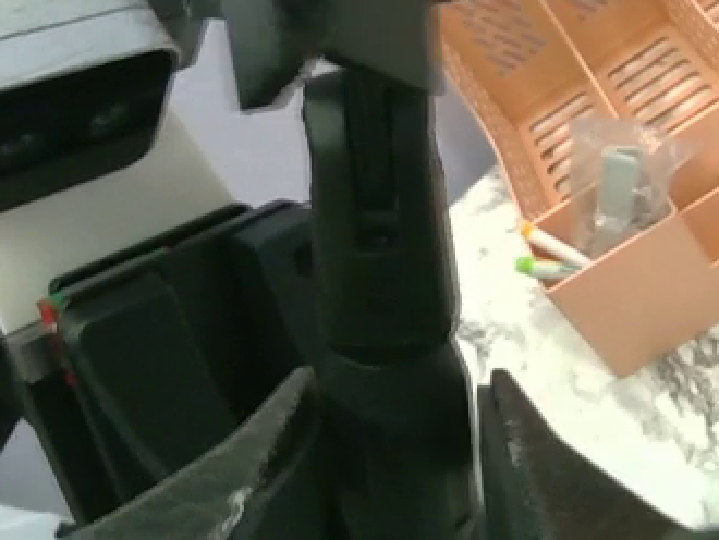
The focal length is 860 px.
what is distance of the surface at (667, 290) to the camera -> approximately 462 mm
the surface at (672, 92) or the surface at (358, 88) nearer to camera -> the surface at (358, 88)
Find the distance between the surface at (515, 157) and the camera. -> approximately 635 mm
Is the surface at (229, 275) further away from the camera than the surface at (319, 495)? -> yep
Estimate how far from the lens the surface at (195, 347) is. -> approximately 173 mm
Estimate how far the surface at (672, 92) lies from the surface at (667, 290) in the physical scene. -> approximately 240 mm
